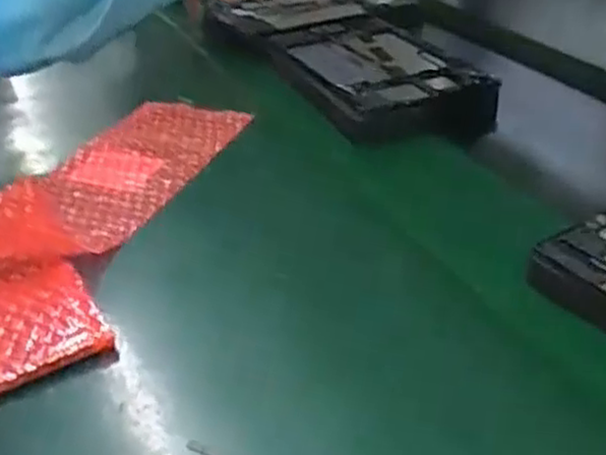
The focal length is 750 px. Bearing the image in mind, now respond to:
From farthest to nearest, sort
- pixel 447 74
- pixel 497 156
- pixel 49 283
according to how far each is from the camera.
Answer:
pixel 447 74
pixel 497 156
pixel 49 283

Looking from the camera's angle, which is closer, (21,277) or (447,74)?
(21,277)

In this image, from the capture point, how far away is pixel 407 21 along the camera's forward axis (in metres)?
0.89

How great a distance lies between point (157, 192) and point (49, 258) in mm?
115

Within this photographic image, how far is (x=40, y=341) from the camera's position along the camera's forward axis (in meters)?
0.44

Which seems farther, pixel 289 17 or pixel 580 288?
pixel 289 17

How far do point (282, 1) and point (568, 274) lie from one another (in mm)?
603

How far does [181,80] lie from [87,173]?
27.2 cm

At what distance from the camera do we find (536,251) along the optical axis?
18.27 inches

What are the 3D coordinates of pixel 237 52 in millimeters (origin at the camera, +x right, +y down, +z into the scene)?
(-74, -198, 845)

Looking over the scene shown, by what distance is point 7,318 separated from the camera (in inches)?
18.06

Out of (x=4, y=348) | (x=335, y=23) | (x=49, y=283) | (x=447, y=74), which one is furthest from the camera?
(x=335, y=23)

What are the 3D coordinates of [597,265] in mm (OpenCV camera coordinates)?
(178, 23, 446)

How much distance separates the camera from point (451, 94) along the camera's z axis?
69.7cm

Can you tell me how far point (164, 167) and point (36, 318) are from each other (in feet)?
0.65

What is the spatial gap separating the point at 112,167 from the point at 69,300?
0.19 m

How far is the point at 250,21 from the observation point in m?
0.90

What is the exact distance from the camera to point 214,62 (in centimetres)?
84.3

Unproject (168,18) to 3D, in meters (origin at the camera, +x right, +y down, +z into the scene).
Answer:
(-0.164, -0.255, 0.916)

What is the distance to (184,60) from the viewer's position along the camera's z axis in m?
0.89

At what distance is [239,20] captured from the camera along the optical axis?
90.2 cm

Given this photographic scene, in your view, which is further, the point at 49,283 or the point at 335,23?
the point at 335,23

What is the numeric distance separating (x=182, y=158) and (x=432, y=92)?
24.6 cm
